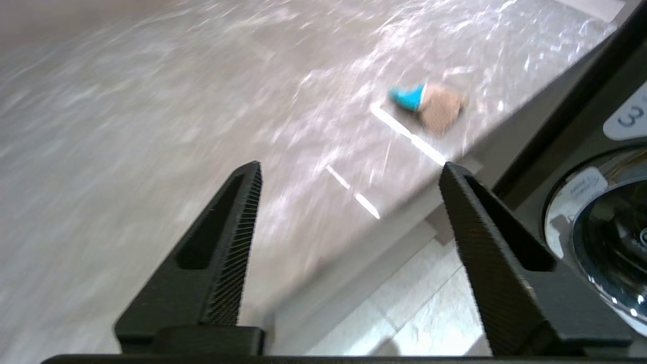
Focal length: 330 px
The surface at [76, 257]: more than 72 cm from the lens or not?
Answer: No
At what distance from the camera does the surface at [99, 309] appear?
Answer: The camera is 27.8 cm from the surface at [99, 309].
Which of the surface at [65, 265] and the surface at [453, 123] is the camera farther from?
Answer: The surface at [453, 123] is the farther one.
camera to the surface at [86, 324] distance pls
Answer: The surface at [86, 324] sits about 27.0 cm away.
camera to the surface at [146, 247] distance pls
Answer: I'd estimate 31.5 cm.
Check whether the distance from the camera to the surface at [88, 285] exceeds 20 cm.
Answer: Yes
